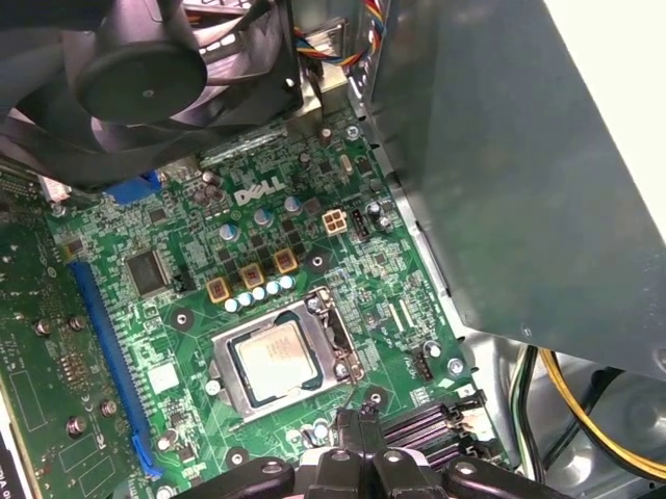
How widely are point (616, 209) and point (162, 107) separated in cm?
12.6

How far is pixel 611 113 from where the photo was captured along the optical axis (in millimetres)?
74

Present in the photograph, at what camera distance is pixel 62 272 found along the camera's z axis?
0.629 ft

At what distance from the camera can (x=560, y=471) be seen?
216mm

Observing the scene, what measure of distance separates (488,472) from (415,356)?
0.352 feet

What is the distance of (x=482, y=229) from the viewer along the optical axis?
14.7 cm

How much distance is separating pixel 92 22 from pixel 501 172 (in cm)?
11.5

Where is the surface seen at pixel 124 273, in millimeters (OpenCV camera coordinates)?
(-109, 10, 212)

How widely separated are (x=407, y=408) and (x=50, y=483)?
0.151 m

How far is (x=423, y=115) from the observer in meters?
0.157

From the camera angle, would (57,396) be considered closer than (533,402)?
Yes

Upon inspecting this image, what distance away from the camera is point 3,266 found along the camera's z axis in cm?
15.8

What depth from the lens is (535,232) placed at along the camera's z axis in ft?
0.371

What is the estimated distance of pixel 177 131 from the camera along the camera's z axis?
6.37 inches

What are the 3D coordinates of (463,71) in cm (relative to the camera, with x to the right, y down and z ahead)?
(3.7, -5.2, 11.5)

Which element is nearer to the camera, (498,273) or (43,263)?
(498,273)

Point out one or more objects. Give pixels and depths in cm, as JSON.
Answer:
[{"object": "green motherboard", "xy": [156, 344], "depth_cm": 20.9}, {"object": "cpu", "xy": [280, 359], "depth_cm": 20.2}]

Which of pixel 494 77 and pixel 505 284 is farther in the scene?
pixel 505 284
